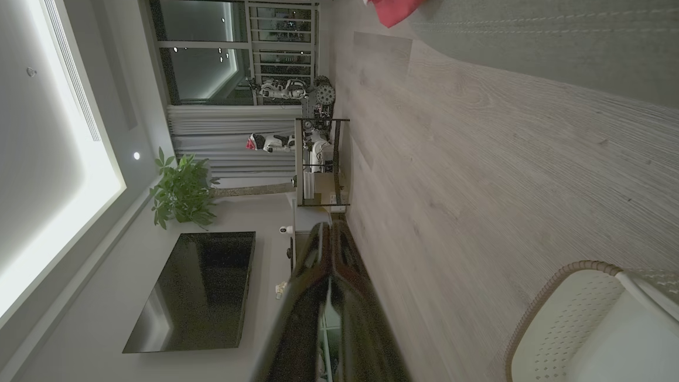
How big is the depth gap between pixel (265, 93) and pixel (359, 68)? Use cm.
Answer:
119.4 centimetres
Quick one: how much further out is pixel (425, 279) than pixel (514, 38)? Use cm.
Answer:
93.3 centimetres
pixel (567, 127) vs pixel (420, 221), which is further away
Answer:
pixel (420, 221)
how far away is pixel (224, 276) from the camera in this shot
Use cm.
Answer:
250.5 centimetres
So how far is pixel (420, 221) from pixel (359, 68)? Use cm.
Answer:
138.1 centimetres
